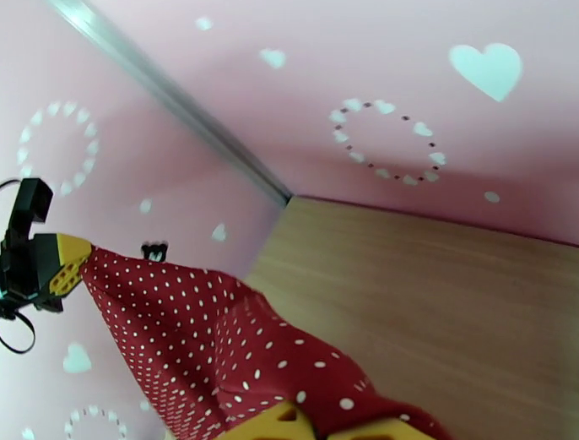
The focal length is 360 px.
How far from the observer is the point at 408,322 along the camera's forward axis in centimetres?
46.3

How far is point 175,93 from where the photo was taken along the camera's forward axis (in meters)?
0.63

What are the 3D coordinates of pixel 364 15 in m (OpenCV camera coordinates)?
(0.065, -0.191, 0.283)

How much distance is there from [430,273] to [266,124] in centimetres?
35.7

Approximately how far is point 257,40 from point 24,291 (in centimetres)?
38.9

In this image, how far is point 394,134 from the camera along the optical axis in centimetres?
42.4

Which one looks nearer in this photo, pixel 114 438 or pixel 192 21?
pixel 192 21

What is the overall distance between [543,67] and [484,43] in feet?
0.18

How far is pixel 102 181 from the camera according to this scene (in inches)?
23.39

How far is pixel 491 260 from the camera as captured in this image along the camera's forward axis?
42.8 centimetres

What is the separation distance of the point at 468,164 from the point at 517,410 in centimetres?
30.3

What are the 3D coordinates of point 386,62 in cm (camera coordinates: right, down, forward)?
(9.5, -16.1, 32.4)

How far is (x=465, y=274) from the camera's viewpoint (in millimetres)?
444

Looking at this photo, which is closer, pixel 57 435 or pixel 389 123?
pixel 389 123

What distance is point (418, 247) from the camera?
0.52m

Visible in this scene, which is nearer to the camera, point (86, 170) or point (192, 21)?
point (192, 21)

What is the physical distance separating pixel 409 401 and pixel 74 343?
0.62 m

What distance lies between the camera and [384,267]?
0.54 meters

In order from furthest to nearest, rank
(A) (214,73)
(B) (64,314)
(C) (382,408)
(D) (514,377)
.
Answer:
(B) (64,314), (A) (214,73), (D) (514,377), (C) (382,408)

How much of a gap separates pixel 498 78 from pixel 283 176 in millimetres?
543

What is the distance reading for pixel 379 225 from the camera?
0.59 meters

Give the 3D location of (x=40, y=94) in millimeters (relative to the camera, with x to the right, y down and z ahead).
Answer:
(-461, -234, 485)

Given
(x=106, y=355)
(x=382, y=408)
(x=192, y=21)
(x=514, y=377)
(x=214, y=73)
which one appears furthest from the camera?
(x=106, y=355)
